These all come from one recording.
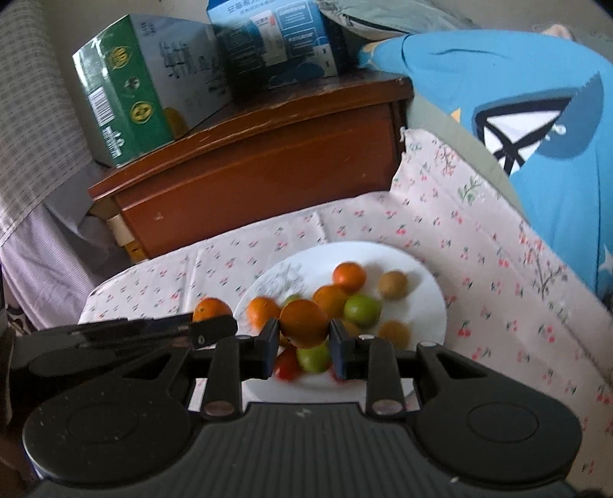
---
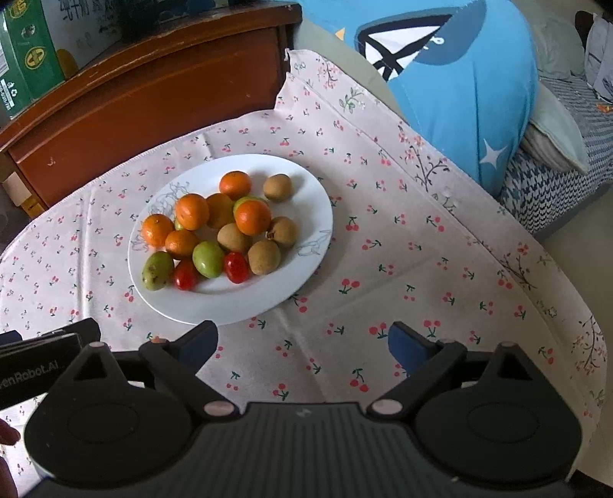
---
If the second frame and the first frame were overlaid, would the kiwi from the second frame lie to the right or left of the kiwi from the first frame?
left

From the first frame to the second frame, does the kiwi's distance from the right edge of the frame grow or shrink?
grow

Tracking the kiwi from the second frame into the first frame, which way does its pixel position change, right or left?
right

